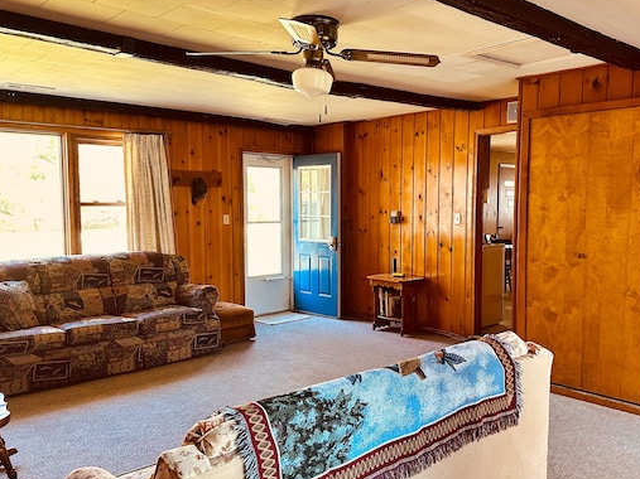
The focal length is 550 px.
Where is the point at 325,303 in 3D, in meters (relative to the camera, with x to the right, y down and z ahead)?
(0.07, 0.83, 7.10)

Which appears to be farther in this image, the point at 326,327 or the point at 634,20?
the point at 326,327

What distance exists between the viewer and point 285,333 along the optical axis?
20.3ft

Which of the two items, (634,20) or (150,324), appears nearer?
(634,20)

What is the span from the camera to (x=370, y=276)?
20.8 feet

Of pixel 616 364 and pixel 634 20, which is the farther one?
pixel 616 364

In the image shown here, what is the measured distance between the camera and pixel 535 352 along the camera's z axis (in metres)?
2.36

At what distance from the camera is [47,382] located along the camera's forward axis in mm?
4429

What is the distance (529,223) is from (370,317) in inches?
116

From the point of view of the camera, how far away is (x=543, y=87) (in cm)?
426

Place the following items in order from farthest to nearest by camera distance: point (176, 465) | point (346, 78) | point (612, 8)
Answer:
point (346, 78) → point (612, 8) → point (176, 465)

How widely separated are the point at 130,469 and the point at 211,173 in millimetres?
4079

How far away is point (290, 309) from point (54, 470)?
15.0 ft

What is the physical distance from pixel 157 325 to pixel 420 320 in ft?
9.42

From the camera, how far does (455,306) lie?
5.83 meters

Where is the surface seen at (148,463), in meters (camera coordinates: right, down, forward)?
(-0.97, 1.27, 3.17)

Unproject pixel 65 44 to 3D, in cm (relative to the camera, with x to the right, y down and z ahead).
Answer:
(-147, -113, 327)

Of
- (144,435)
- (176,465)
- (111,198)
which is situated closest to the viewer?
(176,465)

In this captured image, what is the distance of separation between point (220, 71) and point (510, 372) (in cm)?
279

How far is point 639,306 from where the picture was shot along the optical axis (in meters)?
3.72

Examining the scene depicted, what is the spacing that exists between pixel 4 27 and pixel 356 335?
4.25 m

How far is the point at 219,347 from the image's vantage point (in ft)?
17.9

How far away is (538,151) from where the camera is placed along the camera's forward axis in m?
4.26
